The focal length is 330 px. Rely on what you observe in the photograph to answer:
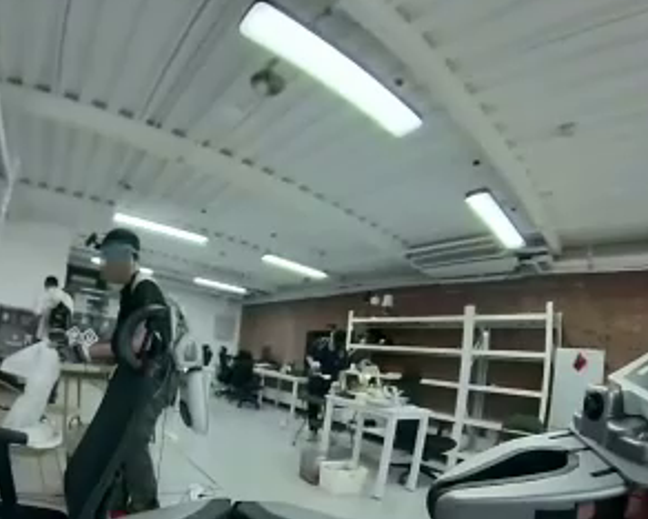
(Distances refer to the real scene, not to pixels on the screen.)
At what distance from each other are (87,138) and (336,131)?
7.578 feet

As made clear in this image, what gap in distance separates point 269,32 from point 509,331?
431.8 cm

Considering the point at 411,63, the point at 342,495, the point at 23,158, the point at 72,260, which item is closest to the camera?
the point at 411,63

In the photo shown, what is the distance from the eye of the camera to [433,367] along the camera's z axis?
15.297 feet

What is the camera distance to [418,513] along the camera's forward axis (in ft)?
7.101

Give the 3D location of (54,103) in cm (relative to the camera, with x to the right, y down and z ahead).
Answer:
(-201.1, -139.4, 209.7)

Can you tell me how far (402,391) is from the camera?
10.943 ft

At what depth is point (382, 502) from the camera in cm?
230.6

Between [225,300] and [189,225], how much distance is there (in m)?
1.381

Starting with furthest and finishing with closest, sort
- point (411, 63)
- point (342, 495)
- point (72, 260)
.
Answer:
1. point (72, 260)
2. point (342, 495)
3. point (411, 63)

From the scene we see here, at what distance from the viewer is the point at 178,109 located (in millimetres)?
2541

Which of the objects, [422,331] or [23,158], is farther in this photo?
[422,331]

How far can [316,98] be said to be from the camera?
2481mm

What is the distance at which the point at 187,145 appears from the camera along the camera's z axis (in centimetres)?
289.6

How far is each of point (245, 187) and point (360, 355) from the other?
3.255m

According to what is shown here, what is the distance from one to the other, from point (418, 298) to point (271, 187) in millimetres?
2910

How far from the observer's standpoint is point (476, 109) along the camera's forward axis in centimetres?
235.5

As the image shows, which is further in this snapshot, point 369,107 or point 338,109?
point 338,109

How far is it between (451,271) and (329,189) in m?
2.247

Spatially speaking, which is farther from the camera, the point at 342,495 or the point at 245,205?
the point at 245,205

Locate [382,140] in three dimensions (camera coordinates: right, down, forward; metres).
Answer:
(0.502, -0.983, 2.895)

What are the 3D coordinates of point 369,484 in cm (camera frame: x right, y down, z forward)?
(51.3, 197.5, 265.5)

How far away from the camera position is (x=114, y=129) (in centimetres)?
243.8
